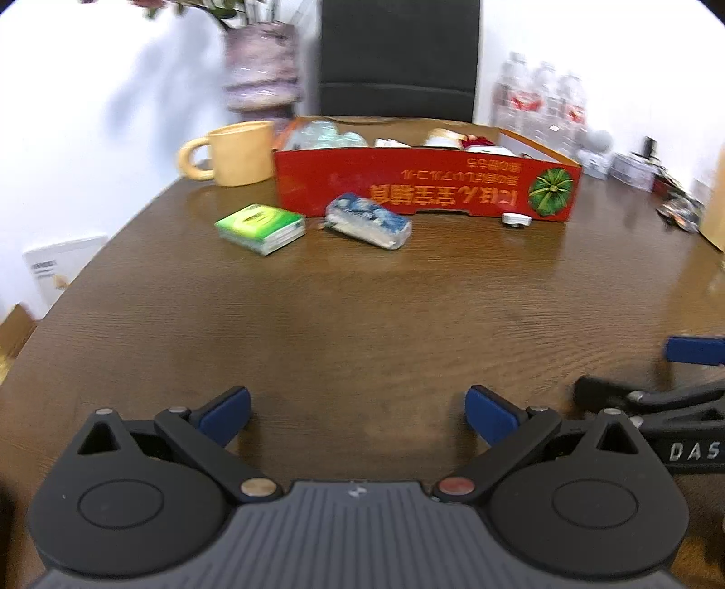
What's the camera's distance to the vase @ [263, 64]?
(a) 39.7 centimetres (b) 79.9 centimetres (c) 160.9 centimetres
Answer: (a) 39.7 centimetres
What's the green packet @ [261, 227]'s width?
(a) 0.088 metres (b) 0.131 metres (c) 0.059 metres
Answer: (c) 0.059 metres
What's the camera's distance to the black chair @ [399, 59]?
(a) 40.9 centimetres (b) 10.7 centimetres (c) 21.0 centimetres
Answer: (a) 40.9 centimetres
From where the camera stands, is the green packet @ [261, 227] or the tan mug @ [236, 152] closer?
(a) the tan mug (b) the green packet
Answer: (b) the green packet
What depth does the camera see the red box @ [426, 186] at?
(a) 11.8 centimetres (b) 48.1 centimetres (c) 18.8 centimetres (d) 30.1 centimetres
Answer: (d) 30.1 centimetres
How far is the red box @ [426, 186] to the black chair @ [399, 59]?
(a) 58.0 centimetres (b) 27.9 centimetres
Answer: (b) 27.9 centimetres
